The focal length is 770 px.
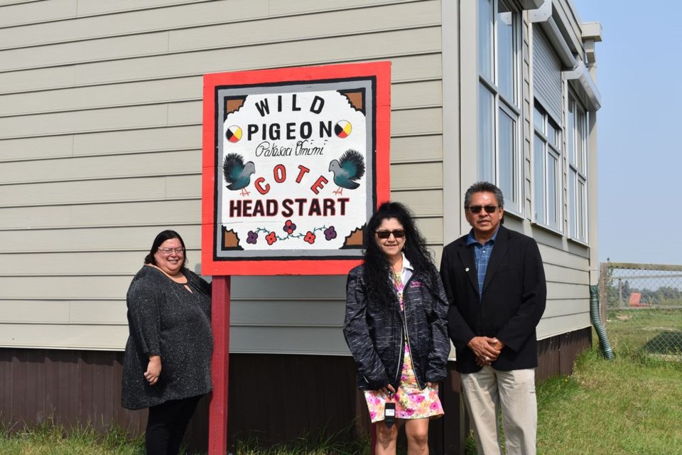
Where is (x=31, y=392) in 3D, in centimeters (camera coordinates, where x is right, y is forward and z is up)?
(-262, 653, -140)

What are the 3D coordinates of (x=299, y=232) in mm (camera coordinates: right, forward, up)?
(-263, 4883, -29)

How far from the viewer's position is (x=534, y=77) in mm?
8234

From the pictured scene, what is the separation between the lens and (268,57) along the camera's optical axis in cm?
596

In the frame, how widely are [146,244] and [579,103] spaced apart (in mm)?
7604

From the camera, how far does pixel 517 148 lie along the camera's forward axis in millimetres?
7367

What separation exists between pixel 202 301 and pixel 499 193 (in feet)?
6.76

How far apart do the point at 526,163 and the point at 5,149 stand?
4.89 metres

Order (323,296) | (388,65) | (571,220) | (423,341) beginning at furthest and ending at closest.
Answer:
(571,220), (323,296), (388,65), (423,341)

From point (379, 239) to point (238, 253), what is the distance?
125cm

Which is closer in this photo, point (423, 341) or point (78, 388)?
point (423, 341)

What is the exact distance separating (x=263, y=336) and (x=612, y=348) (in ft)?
23.0

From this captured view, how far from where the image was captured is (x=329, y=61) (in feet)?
18.9

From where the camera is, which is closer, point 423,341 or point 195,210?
point 423,341

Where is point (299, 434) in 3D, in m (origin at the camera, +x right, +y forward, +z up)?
(-0.31, 5.75, -1.54)

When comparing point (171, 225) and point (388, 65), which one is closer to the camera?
point (388, 65)

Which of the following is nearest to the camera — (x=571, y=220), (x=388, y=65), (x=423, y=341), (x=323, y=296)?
(x=423, y=341)

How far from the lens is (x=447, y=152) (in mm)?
5395

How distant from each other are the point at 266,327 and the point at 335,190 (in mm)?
1498

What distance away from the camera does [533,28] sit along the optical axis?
817cm

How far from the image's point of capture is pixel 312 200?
4863 millimetres

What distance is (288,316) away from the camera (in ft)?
18.9

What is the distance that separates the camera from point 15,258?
665cm
